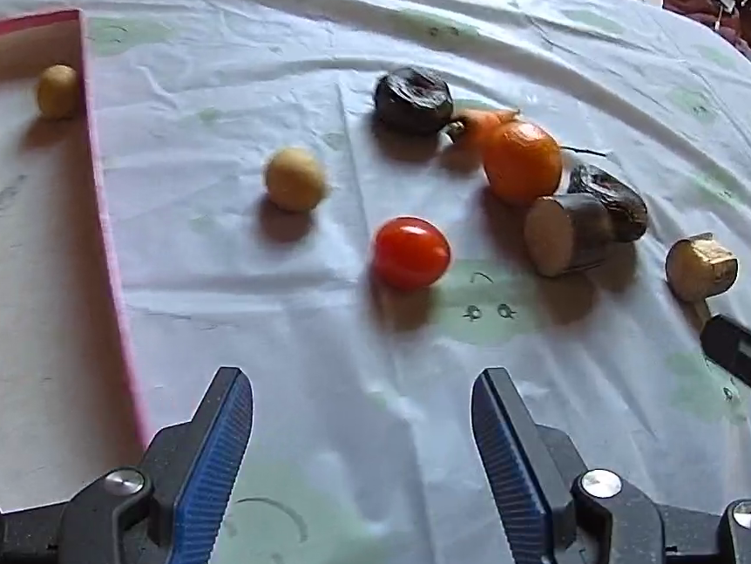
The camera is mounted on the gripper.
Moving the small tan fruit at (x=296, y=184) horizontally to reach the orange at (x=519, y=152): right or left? Right
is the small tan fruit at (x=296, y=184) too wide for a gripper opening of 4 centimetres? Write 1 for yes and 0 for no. 0
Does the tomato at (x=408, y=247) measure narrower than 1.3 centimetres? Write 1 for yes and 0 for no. 0
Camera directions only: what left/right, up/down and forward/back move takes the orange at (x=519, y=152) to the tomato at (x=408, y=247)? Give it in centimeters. 5.6 centimetres to the left, 4.3 centimetres down, 3.6 centimetres back
